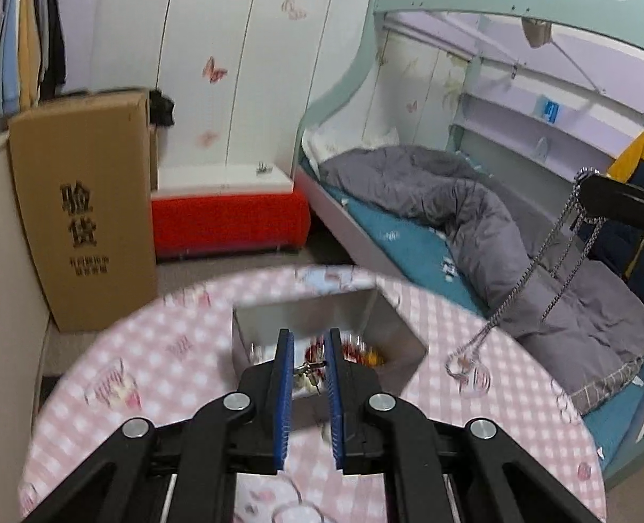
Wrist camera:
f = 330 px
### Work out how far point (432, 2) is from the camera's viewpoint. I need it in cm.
Looking through the camera, point (432, 2) is about 102.4 cm away.

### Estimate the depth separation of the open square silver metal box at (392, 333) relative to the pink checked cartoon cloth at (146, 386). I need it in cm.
Along the depth axis, the open square silver metal box at (392, 333) lies beyond the pink checked cartoon cloth at (146, 386) by 5.8 cm.

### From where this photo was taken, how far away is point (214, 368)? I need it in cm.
In camera coordinates, point (214, 368) has a depth of 27.9 cm.

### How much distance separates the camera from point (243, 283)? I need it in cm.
Point (243, 283) appears at a camera distance of 38.6 cm.

